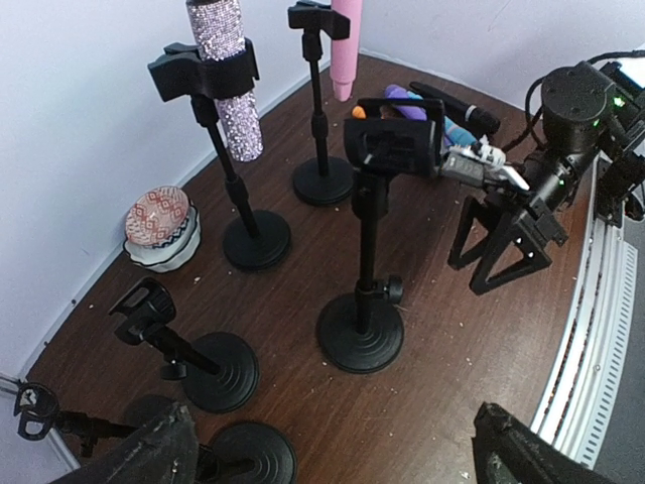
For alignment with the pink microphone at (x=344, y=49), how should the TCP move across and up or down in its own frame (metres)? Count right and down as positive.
(+0.010, -0.157)
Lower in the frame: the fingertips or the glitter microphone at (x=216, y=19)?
the fingertips
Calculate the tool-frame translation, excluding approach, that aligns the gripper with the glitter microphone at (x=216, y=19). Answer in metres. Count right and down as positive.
(-0.089, -0.161)
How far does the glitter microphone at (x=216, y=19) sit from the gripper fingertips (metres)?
0.267
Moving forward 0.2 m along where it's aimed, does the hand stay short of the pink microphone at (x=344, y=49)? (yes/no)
yes
